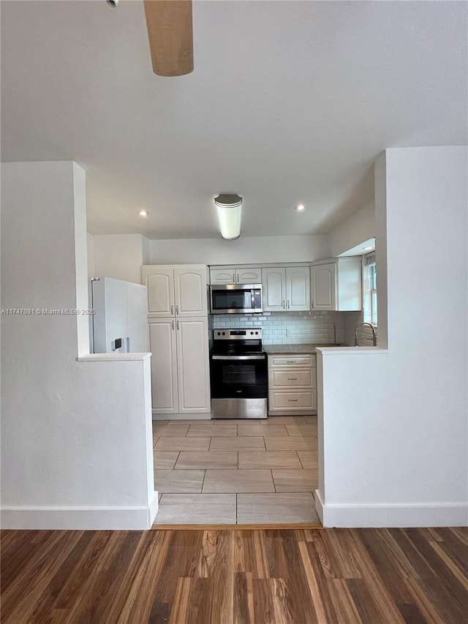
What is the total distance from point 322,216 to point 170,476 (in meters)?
2.87

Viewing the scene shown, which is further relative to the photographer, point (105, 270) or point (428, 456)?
point (105, 270)

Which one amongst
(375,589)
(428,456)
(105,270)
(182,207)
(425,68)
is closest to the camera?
(425,68)

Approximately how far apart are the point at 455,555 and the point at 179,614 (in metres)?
1.48

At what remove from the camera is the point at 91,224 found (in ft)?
10.6

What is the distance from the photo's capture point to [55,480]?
192 cm

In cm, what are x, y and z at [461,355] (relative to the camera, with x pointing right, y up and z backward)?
(141, -27, -188)

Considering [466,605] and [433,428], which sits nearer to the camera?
[466,605]

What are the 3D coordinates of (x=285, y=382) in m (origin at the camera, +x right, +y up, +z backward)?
(0.65, -0.89, -3.81)

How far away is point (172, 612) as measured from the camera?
1364mm

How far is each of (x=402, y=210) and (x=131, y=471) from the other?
2353mm

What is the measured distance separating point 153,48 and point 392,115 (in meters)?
1.28

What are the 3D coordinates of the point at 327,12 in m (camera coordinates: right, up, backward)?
(0.30, 0.96, -0.97)

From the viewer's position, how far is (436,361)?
6.18 ft

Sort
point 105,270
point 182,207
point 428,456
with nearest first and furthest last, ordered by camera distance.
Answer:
point 428,456
point 182,207
point 105,270

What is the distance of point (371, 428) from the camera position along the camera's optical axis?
189 cm

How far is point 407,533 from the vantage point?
5.98 ft

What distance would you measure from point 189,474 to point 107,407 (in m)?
1.03

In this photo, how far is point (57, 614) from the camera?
1.37 meters

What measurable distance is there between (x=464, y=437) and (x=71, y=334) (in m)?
2.54

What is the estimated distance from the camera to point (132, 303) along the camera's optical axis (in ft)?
9.22

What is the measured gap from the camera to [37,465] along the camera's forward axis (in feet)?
6.29

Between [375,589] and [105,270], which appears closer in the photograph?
[375,589]
